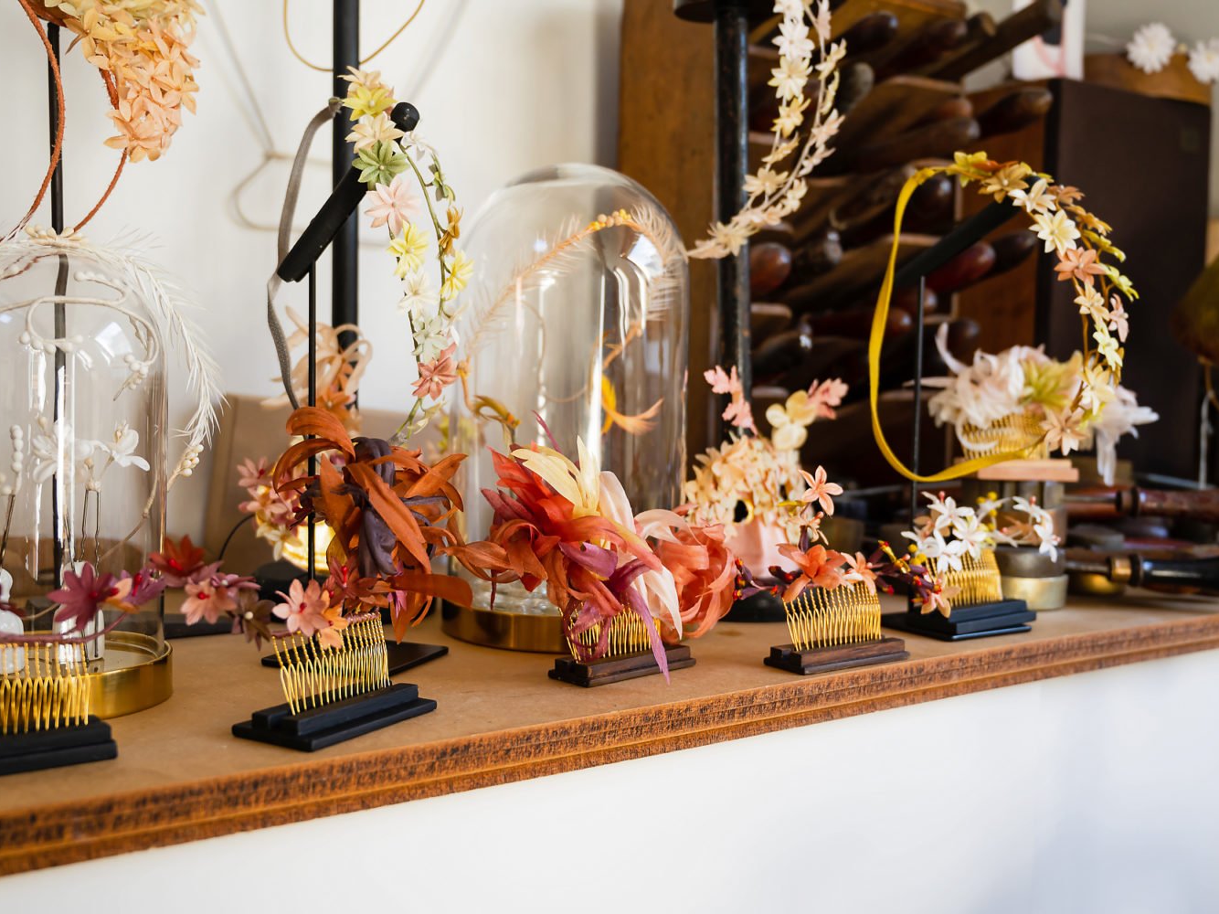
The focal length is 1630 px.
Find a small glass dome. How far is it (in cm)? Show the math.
Pixel: (49, 434)
Opposite edges: (24, 244), (95, 712)
Size in the image = √((95 − 24)² + (712 − 244)²) = 473 px
Actual size ≈ 22.7 cm
Distance from the camera = focal length × actual size / size in the image = 1630 × 22.7 / 473 = 78.2 cm
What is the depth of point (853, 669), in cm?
85.1
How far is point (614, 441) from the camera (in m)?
0.984
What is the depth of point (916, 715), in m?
0.895
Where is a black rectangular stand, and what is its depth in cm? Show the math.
Pixel: (333, 718)
Opposite edges: (236, 736), (433, 700)
Size in the image = √((433 − 236)² + (736 − 700)²) = 200 px
Actual size ≈ 8.7 cm
Distance from the camera = focal length × actual size / size in the image = 1630 × 8.7 / 200 = 70.9 cm
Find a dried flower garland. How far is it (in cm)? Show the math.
Pixel: (412, 235)
Opposite edges: (376, 72), (443, 403)
Size in the image = √((443 − 376)² + (403 − 72)²) = 338 px
Actual size ≈ 16.0 cm
Distance from the camera = focal length × actual size / size in the image = 1630 × 16.0 / 338 = 77.2 cm
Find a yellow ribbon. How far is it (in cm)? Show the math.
Pixel: (881, 337)
Opposite edges: (906, 180), (938, 483)
Size in the image = √((938 − 906)² + (483 − 180)²) = 305 px
Actual size ≈ 18.0 cm
Distance from the camera = focal length × actual size / size in the image = 1630 × 18.0 / 305 = 96.2 cm
